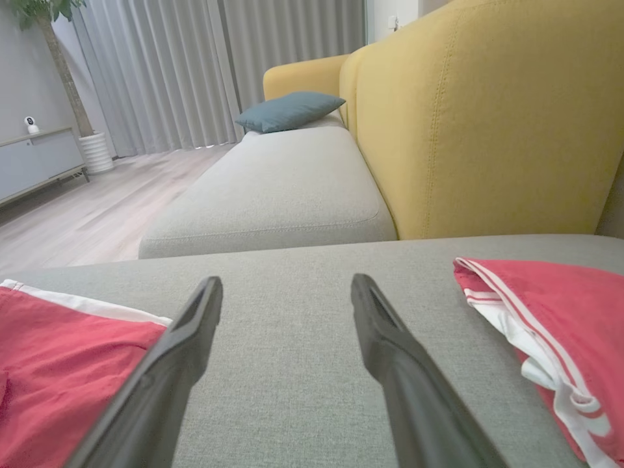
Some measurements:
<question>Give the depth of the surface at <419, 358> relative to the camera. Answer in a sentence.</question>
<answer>Along the camera's viewing axis, the surface at <419, 358> is 0.07 m out.</answer>
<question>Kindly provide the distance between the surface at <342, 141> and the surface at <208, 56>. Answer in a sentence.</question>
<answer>In the real scene, the surface at <342, 141> and the surface at <208, 56> are separated by 2.90 m, point to point.</answer>
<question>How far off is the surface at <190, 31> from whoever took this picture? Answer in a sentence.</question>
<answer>Looking through the camera, the surface at <190, 31> is about 3.31 m away.</answer>
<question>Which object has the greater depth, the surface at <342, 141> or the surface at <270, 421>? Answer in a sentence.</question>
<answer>Between the surface at <270, 421> and the surface at <342, 141>, the one that lies farther from the camera is the surface at <342, 141>.</answer>
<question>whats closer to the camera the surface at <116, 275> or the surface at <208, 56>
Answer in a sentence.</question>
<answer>The nearer to the camera, of the surface at <116, 275> and the surface at <208, 56>, is the surface at <116, 275>.</answer>
